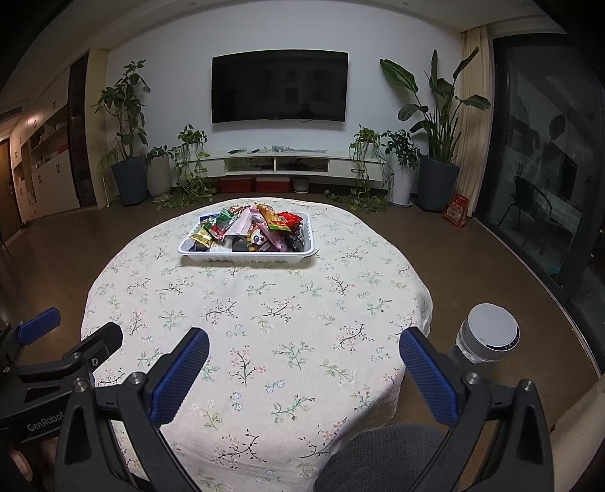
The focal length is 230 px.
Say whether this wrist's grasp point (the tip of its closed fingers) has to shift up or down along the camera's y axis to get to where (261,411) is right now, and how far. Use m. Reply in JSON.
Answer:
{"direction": "down", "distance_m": 0.129}

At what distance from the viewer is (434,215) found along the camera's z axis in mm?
2172

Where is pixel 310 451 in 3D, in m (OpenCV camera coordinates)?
(0.009, 0.199, 0.185)

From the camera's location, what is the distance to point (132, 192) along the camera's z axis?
1998mm

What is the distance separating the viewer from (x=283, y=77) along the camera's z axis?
1718 mm

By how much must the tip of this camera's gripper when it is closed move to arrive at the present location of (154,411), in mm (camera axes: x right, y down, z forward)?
(-52, 14, -74)

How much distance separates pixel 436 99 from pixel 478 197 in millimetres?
1304

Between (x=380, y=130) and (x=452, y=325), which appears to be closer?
(x=452, y=325)

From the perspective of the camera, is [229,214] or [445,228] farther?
[445,228]

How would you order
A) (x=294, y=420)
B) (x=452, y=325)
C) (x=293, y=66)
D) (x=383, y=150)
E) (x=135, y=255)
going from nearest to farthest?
(x=294, y=420), (x=135, y=255), (x=452, y=325), (x=293, y=66), (x=383, y=150)

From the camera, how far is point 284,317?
1.126 feet

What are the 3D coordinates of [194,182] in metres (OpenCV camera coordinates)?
(-1.093, -0.806, 2.066)

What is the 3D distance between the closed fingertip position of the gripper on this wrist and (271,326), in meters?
0.210

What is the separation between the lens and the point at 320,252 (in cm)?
49.2

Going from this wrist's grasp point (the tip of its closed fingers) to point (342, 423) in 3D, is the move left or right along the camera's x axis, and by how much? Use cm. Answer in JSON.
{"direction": "right", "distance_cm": 4.3}

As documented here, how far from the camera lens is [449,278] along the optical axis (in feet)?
4.183

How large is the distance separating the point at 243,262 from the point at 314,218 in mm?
264

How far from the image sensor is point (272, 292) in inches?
15.21

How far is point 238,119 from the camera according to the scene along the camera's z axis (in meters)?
1.970

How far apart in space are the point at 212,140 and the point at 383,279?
2.391 meters

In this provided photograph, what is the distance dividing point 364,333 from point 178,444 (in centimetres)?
28.7

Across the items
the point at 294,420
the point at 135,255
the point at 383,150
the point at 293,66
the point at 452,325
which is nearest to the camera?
the point at 294,420

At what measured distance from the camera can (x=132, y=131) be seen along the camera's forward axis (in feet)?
5.843

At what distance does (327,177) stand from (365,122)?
29.09 inches

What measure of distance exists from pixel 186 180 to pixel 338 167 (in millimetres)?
1538

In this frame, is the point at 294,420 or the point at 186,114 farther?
the point at 186,114

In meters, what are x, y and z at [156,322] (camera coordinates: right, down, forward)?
(-0.225, 0.092, 0.299)
